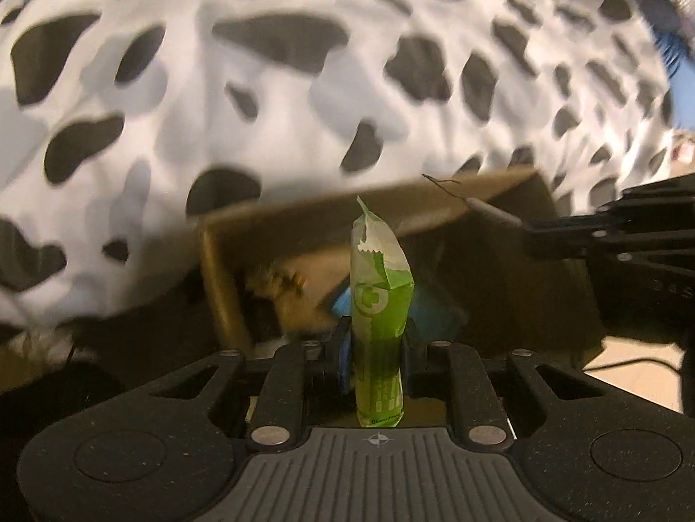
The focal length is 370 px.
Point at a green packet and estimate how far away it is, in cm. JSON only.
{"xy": [382, 282], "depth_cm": 11.8}
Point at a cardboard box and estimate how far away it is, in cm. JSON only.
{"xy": [516, 300], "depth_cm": 32.1}
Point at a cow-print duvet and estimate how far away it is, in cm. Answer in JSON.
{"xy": [171, 72], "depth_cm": 19.1}
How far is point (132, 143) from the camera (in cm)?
17.7
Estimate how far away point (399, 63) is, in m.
0.275
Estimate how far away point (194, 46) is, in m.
0.203
